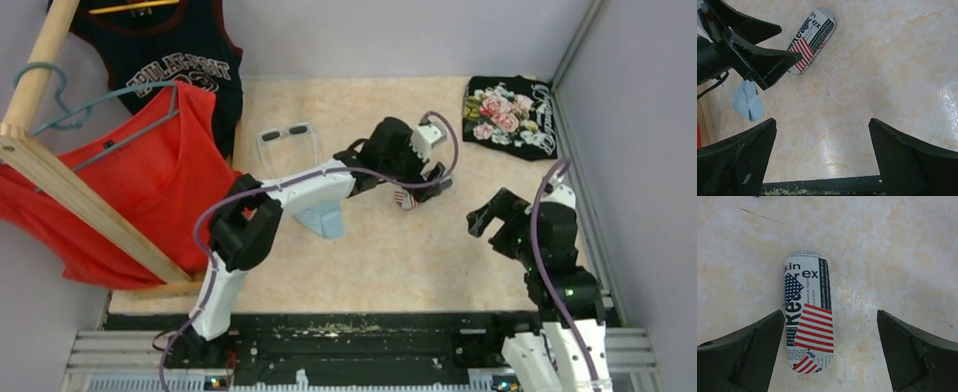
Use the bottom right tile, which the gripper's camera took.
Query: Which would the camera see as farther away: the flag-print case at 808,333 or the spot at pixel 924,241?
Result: the spot at pixel 924,241
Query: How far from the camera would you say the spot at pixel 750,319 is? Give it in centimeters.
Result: 22.2 centimeters
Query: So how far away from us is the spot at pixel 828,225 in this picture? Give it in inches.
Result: 10.1 inches
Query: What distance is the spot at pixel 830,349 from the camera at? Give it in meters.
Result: 0.204 meters
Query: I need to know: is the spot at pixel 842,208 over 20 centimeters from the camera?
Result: yep
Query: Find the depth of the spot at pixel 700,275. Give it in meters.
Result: 0.222 meters
